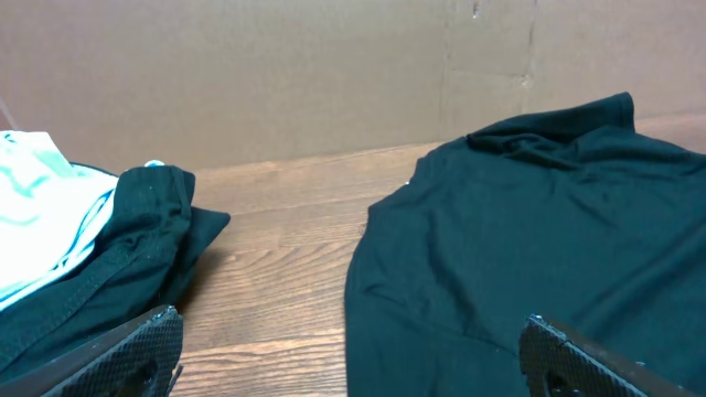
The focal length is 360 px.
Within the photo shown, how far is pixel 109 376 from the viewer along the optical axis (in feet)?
0.224

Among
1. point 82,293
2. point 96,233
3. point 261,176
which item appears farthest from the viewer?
point 261,176

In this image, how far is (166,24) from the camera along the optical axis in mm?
493

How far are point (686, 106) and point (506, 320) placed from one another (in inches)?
26.55

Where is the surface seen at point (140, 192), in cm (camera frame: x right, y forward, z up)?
(-16.5, 27.5, 0.6)

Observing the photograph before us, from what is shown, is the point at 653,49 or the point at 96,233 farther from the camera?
the point at 653,49

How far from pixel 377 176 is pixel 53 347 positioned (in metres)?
0.403

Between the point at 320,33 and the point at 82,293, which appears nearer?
the point at 82,293

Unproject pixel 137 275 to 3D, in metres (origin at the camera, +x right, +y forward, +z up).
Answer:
(-0.151, 0.246, -0.052)

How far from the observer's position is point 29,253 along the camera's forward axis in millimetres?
225

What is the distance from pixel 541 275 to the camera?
0.333 meters

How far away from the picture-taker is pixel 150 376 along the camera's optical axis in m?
0.083

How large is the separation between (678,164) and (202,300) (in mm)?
583

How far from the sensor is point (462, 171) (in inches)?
19.62

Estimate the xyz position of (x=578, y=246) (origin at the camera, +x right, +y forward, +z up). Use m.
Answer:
(0.229, 0.364, -0.048)

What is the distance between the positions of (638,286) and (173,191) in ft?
1.342

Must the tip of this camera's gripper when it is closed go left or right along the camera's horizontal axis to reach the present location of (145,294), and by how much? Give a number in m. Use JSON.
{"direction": "left", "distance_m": 0.145}

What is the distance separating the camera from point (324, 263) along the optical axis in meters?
0.371

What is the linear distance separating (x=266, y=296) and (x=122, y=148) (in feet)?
1.347

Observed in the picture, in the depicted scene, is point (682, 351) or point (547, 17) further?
point (547, 17)

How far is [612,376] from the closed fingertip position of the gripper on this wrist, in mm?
57

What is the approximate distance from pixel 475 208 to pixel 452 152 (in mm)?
133

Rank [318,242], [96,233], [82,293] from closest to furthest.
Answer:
[82,293], [96,233], [318,242]

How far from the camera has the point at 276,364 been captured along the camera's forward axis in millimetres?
273

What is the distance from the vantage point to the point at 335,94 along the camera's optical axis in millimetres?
572

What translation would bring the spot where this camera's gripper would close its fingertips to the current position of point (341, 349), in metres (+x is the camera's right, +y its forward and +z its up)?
(-0.010, 0.185, -0.083)

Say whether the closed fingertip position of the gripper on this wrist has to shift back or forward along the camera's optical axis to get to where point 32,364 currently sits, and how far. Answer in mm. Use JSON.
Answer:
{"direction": "forward", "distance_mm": 94}
